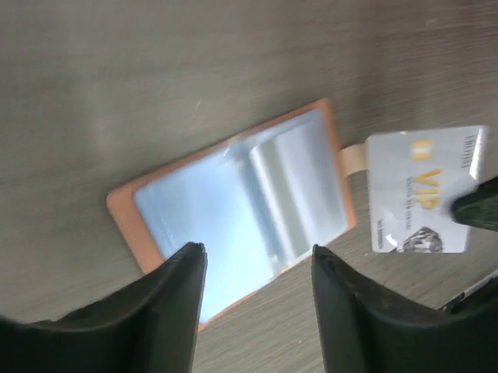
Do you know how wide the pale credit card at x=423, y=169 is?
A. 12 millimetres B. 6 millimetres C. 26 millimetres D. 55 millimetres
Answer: D
